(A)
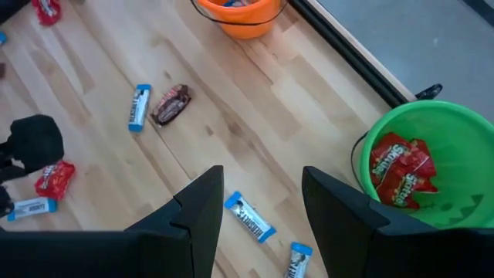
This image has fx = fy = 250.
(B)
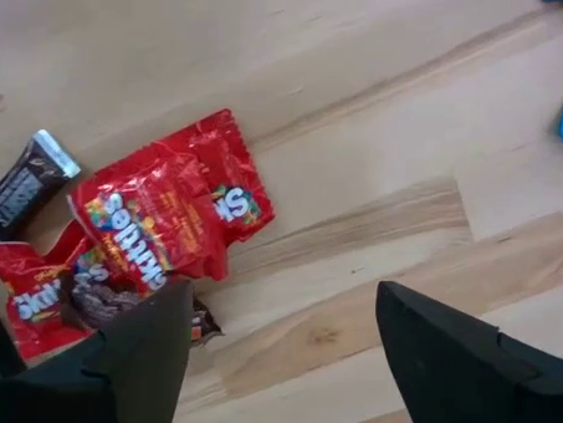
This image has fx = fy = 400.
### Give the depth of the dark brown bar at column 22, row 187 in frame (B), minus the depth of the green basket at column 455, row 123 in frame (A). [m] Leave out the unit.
-0.097

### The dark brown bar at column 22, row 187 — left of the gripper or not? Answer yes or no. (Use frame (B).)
Yes.

